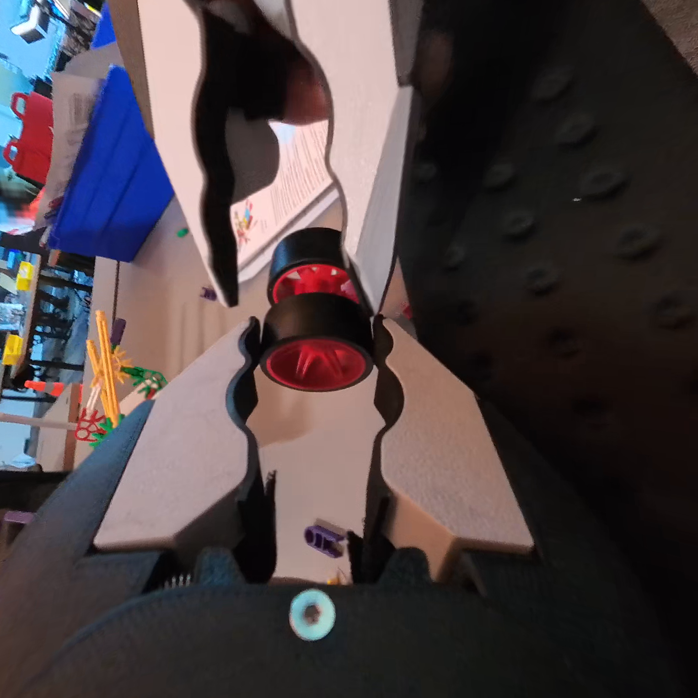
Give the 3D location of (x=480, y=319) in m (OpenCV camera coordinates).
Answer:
(0.045, -0.010, 0.134)

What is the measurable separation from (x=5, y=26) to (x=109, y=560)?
19.762 feet

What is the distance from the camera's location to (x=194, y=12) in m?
0.106

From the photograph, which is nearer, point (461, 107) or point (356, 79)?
point (356, 79)

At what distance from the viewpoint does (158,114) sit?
12.2 cm

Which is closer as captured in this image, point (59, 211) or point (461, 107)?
point (461, 107)

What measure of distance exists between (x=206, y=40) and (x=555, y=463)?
161 millimetres

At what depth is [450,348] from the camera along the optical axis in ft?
0.457

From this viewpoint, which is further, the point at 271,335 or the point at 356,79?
the point at 271,335

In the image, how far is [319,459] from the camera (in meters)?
0.202

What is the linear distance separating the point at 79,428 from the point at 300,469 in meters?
0.174

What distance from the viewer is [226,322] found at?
0.300m

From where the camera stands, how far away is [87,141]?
35.9cm

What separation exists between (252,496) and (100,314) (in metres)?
0.247

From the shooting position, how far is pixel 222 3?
121 millimetres

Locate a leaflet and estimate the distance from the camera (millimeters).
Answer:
(286, 205), 244 millimeters

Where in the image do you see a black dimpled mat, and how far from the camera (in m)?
(590,253), 0.116 m

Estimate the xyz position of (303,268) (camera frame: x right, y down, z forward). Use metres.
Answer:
(-0.017, -0.029, 0.135)

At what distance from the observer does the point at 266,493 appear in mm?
224
